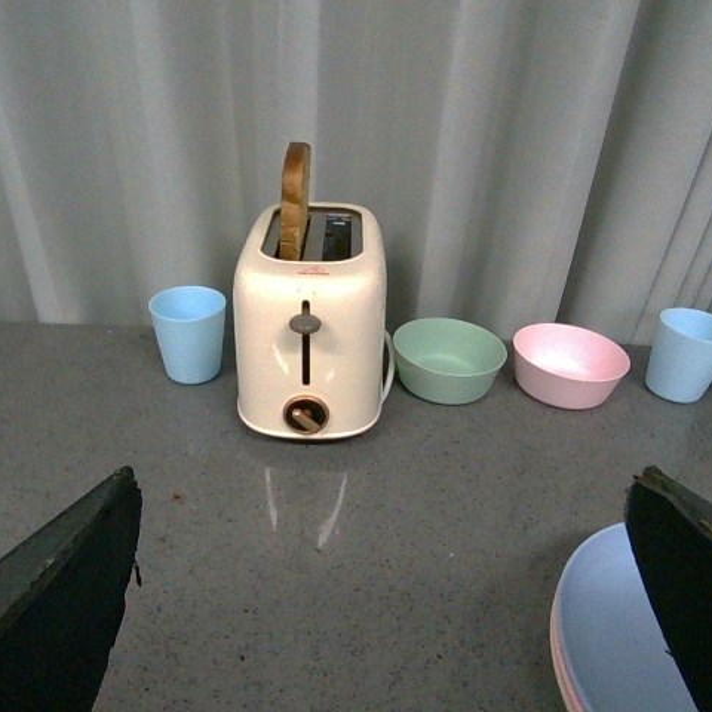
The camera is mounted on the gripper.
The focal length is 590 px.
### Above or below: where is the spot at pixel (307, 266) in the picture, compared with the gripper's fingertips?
Above.

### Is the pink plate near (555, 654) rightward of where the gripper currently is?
Yes.

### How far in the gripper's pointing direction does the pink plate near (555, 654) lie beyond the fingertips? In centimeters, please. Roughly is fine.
13 cm.

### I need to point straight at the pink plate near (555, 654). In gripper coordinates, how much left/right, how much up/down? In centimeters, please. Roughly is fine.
Right: 12 cm; down: 24 cm.

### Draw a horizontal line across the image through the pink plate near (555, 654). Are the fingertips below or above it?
Above.

